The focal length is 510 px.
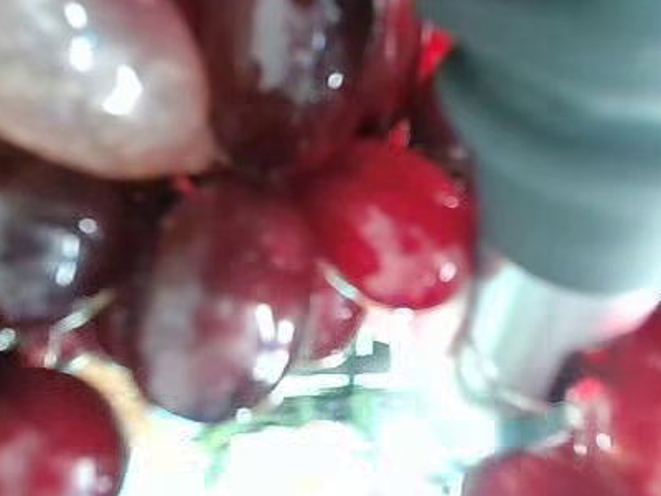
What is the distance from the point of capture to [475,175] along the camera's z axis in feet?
0.235

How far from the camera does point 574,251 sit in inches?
2.56

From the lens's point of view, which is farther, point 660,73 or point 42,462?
point 42,462

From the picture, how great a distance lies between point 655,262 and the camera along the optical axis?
0.206 feet

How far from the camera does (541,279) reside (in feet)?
0.229

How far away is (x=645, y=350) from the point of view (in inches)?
2.90

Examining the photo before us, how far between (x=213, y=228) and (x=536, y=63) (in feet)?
0.142

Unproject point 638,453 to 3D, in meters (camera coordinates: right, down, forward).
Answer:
(0.043, 0.029, 0.070)

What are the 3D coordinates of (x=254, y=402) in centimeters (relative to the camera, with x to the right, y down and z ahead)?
(-1.1, 2.2, 7.2)

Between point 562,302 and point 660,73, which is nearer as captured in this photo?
point 660,73

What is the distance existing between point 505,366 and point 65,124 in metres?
0.069

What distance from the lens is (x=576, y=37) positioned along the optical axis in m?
0.051

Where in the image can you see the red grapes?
(223,304)

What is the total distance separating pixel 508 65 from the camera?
0.184ft

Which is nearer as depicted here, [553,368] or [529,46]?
[529,46]

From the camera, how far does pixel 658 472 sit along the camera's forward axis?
6.9 centimetres

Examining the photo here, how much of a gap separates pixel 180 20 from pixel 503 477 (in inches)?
3.23
